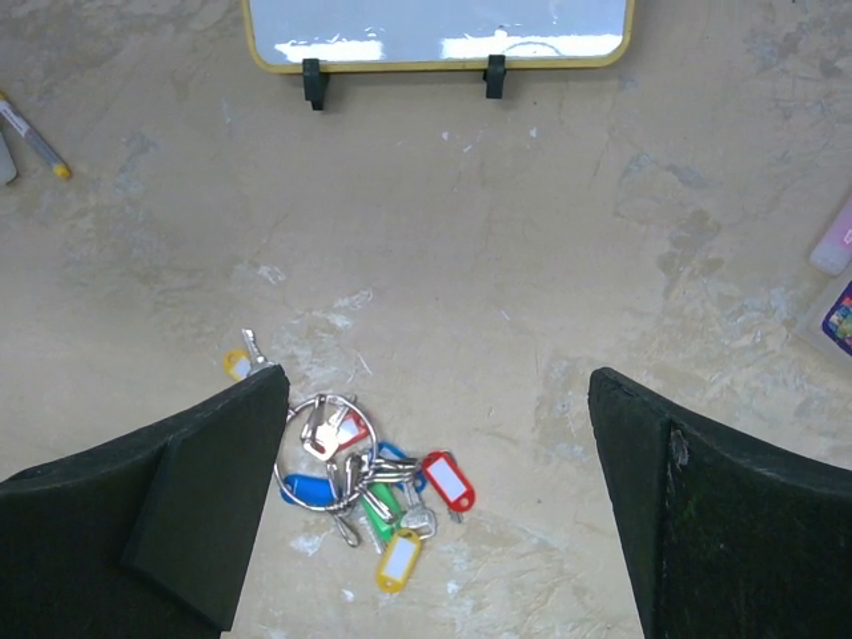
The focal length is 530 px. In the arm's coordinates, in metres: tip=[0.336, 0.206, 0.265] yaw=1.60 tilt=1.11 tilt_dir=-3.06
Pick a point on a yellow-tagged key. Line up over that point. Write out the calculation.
Yellow-tagged key: at (397, 562)
Going straight down, the gripper lands at: (474, 418)
Offset right in the picture: about -0.058 m
Offset up in the picture: about -0.102 m
Picture right, in the arm's axes = (cos(yaw), sin(yaw)) = (cos(1.60), sin(1.60)) = (-0.029, 1.000)
Picture up, in the arm's axes = (-sin(yaw), cos(yaw)) = (-1.000, -0.029)
Move = offset right * picture right + offset up * picture up = -0.058 * (-0.029, 1.000) + (-0.102) * (-1.000, -0.029) = (0.104, -0.055) m
New position = tip + move = (0.336, 0.206) + (0.104, -0.055) = (0.440, 0.151) m
Distance to move = sqrt(0.104^2 + (-0.055)^2) = 0.118 m
Lined up to begin with (within 0.02 m)? 0.118 >= 0.02, so no
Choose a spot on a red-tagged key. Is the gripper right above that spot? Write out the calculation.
Red-tagged key: at (457, 491)
Going straight down, the gripper lands at: (474, 418)
Offset right in the picture: about -0.014 m
Offset up in the picture: about -0.053 m
Picture right, in the arm's axes = (cos(yaw), sin(yaw)) = (cos(1.60), sin(1.60)) = (-0.029, 1.000)
Picture up, in the arm's axes = (-sin(yaw), cos(yaw)) = (-1.000, -0.029)
Move = offset right * picture right + offset up * picture up = -0.014 * (-0.029, 1.000) + (-0.053) * (-1.000, -0.029) = (0.053, -0.012) m
New position = tip + move = (0.336, 0.206) + (0.053, -0.012) = (0.389, 0.194) m
Distance to move = sqrt(0.053^2 + (-0.012)^2) = 0.054 m
Lined up (within 0.02 m)? 0.054 >= 0.02, so no
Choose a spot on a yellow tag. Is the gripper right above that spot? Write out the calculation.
Yellow tag: at (237, 365)
Going straight down, the gripper lands at: (474, 418)
Offset right in the picture: about -0.187 m
Offset up in the picture: about 0.043 m
Picture right, in the arm's axes = (cos(yaw), sin(yaw)) = (cos(1.60), sin(1.60)) = (-0.029, 1.000)
Picture up, in the arm's axes = (-sin(yaw), cos(yaw)) = (-1.000, -0.029)
Move = offset right * picture right + offset up * picture up = -0.187 * (-0.029, 1.000) + 0.043 * (-1.000, -0.029) = (-0.038, -0.188) m
New position = tip + move = (0.336, 0.206) + (-0.038, -0.188) = (0.298, 0.018) m
Distance to move = sqrt((-0.038)^2 + (-0.188)^2) = 0.192 m
Lined up (within 0.02 m)? 0.192 >= 0.02, so no
